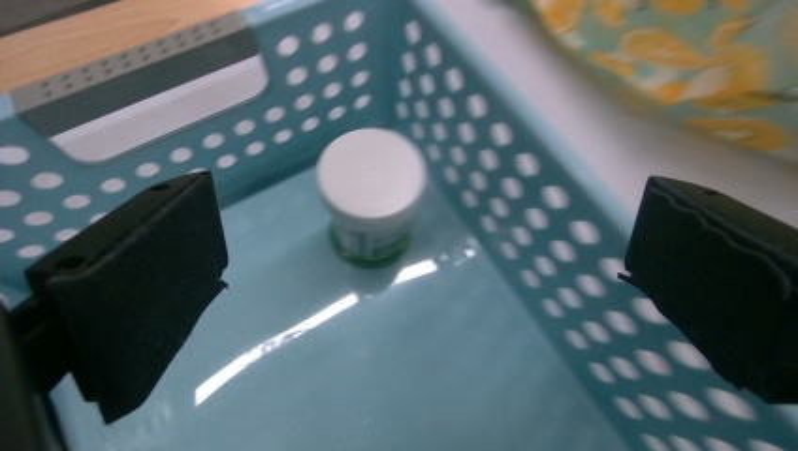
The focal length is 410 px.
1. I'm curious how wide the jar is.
approx. 3.6 centimeters
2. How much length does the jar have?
approx. 5.9 centimeters
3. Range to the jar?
approx. 15.0 centimeters
